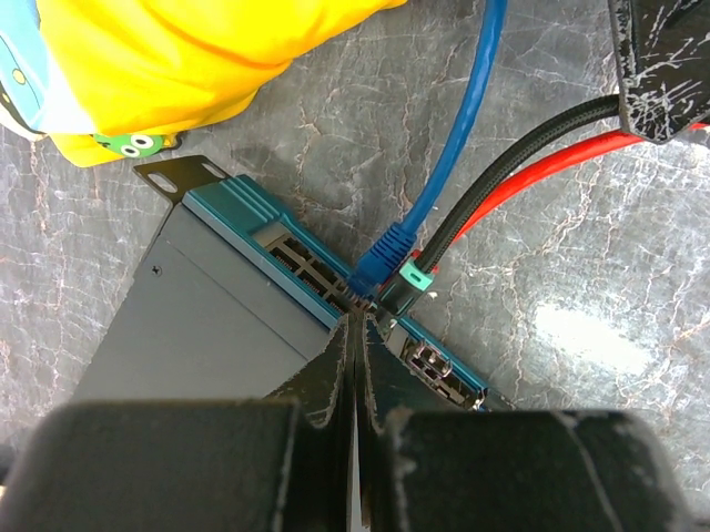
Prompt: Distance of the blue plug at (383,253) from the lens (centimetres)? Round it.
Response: It's about 16 centimetres away.

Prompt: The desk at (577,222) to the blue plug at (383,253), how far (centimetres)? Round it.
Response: About 8 centimetres, straight-line.

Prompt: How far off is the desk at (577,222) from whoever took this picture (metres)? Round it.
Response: I'd estimate 0.17 metres.

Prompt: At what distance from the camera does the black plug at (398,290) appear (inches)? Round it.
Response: 6 inches or so.

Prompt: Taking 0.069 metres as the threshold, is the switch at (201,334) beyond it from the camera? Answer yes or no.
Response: Yes.

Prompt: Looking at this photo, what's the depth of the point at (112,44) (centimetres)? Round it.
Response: Maybe 14 centimetres.

